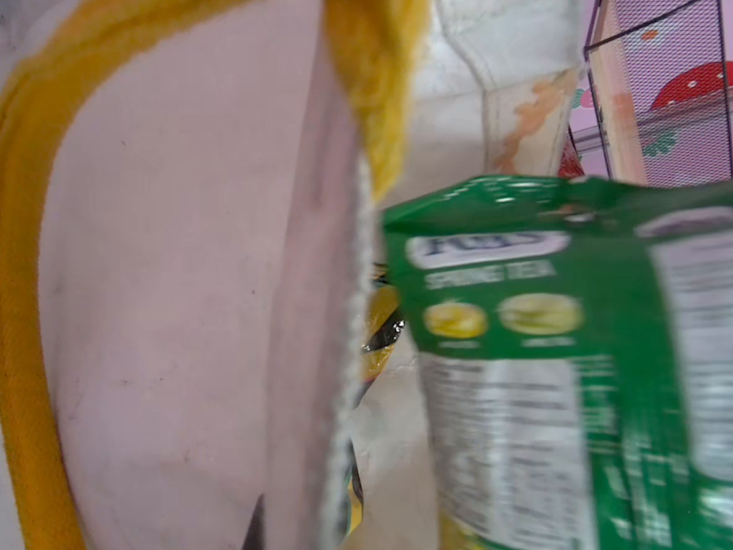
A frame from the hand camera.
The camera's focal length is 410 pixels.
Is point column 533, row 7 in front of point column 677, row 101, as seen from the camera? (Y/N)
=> Y
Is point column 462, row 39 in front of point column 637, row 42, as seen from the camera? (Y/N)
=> Y
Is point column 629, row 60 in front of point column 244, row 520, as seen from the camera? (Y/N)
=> N
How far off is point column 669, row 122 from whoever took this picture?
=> 84.4 cm
